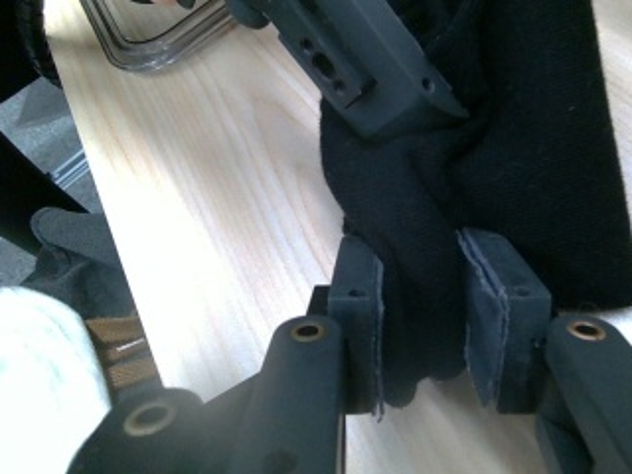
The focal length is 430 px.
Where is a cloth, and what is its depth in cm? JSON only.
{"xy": [512, 172], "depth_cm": 9.4}
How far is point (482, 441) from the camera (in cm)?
9.8
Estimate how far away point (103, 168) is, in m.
0.17
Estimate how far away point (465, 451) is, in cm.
9.9
